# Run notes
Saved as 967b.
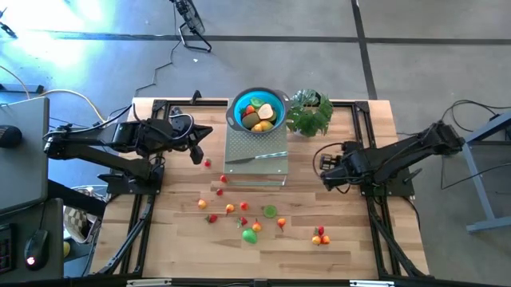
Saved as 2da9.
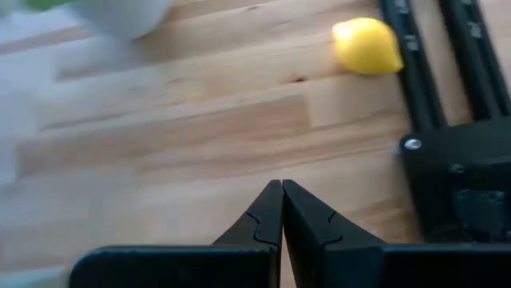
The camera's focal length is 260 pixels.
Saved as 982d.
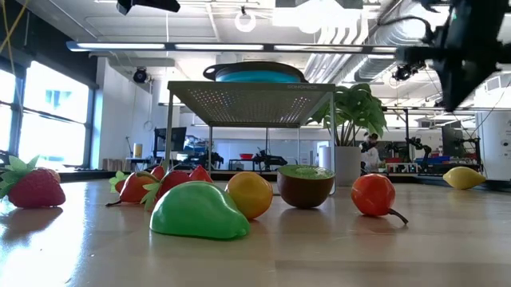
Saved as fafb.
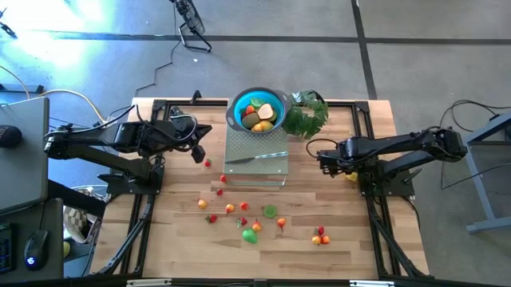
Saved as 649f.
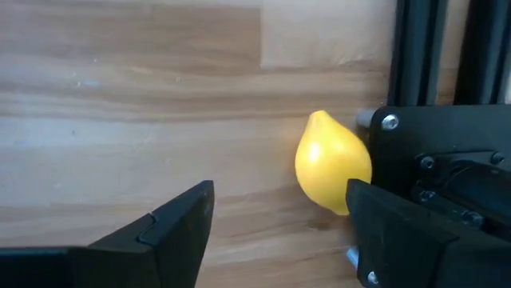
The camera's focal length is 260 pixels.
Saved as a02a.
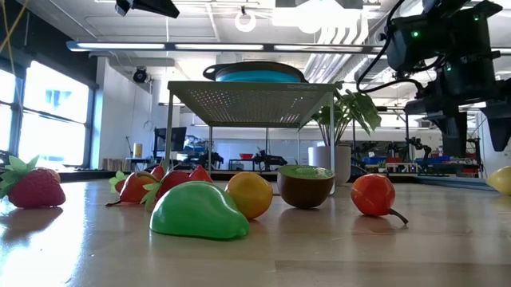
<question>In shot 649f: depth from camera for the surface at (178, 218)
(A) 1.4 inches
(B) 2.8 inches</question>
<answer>(B)</answer>
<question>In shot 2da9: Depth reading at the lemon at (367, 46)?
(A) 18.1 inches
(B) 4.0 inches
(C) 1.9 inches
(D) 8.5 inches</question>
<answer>(D)</answer>
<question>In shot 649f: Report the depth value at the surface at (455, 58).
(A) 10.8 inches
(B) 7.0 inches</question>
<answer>(B)</answer>
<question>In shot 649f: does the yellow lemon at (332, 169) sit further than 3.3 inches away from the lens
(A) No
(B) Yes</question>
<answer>(B)</answer>
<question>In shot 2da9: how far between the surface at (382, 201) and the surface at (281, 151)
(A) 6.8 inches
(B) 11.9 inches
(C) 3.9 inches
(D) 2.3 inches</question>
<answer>(C)</answer>
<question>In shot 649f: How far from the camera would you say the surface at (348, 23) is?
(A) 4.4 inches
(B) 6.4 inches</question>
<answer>(B)</answer>
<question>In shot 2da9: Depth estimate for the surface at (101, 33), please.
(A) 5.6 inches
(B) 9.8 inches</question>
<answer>(B)</answer>
